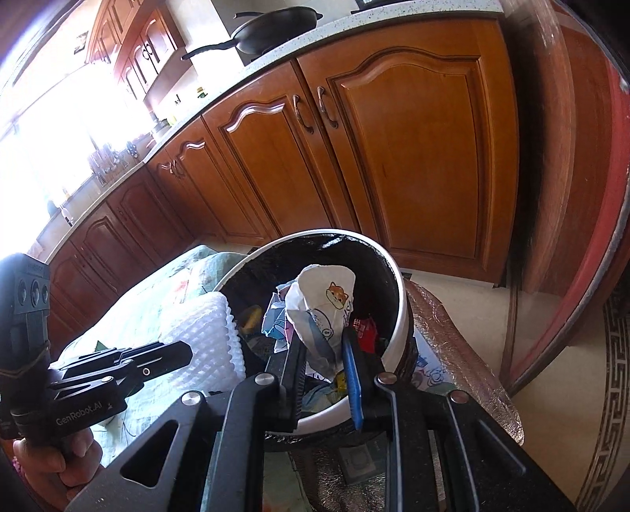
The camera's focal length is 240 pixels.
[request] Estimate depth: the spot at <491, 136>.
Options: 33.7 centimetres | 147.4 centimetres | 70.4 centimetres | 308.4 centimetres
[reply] 33.7 centimetres
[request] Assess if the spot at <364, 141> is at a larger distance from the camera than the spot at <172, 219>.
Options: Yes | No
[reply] No
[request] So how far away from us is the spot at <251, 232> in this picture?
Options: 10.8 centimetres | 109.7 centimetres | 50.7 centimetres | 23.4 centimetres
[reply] 109.7 centimetres
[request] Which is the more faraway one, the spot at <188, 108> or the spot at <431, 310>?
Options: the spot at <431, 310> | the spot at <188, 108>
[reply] the spot at <188, 108>
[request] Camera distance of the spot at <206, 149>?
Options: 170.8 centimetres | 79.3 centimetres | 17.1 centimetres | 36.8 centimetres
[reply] 79.3 centimetres
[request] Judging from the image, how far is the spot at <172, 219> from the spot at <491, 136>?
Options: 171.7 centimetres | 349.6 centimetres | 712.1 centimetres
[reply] 171.7 centimetres
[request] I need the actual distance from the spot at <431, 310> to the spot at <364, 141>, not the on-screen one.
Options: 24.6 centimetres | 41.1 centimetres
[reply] 41.1 centimetres
